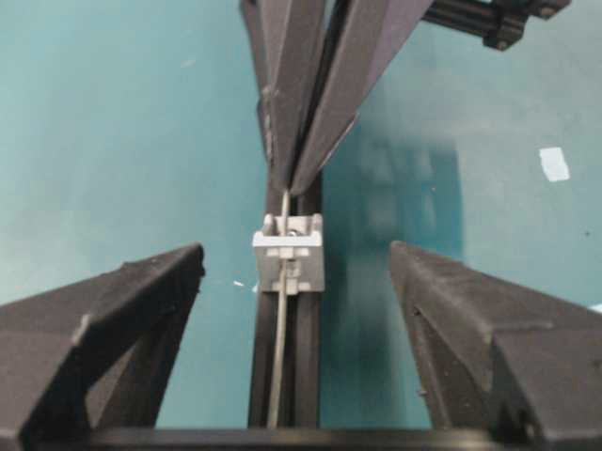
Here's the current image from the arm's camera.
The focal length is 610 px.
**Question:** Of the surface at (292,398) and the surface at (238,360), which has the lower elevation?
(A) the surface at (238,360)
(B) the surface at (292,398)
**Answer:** A

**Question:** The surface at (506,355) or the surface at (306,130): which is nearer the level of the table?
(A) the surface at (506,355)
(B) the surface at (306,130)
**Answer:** B

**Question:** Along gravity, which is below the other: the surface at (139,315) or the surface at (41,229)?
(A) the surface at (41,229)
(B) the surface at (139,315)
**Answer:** A

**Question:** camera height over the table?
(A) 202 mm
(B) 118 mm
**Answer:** A

